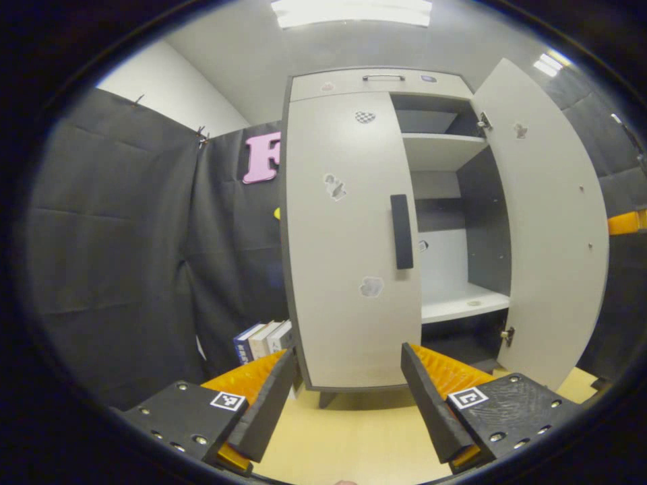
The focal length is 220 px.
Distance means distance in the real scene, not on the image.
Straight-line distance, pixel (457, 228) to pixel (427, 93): 507 mm.
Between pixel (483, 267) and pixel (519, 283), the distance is 201 mm.
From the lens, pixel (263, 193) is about 1042 mm away.
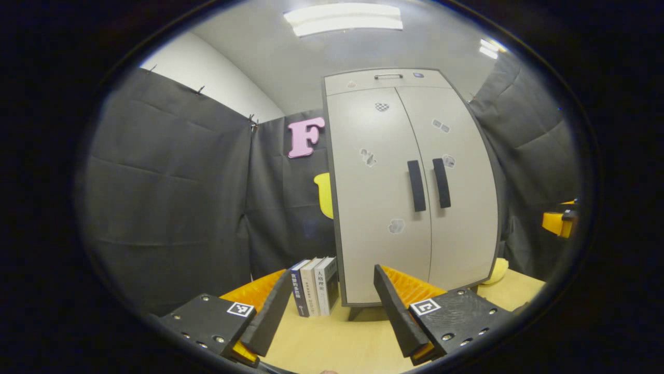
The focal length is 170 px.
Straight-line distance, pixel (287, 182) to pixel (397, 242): 880 mm.
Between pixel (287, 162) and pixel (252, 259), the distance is 864 mm.
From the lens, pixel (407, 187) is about 424 mm away.
